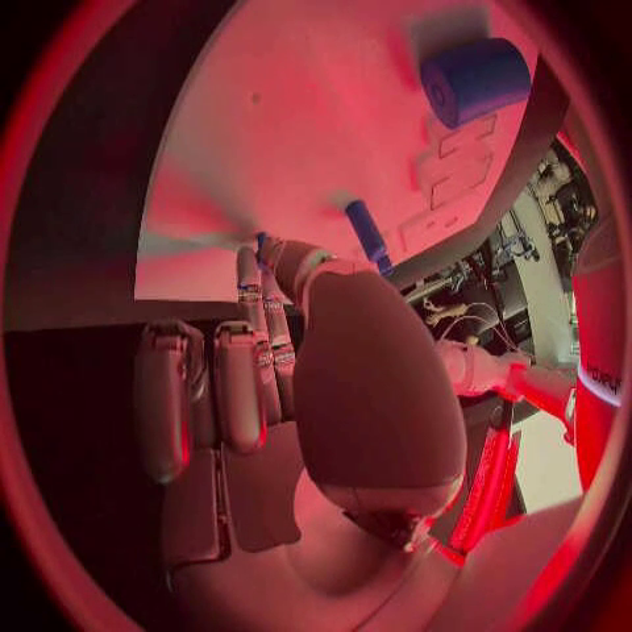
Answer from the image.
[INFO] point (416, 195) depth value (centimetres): 14.8
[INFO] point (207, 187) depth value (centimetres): 7.6
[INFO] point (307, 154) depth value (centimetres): 8.3
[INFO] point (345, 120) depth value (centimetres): 7.2
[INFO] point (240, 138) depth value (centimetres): 6.3
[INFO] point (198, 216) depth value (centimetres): 8.9
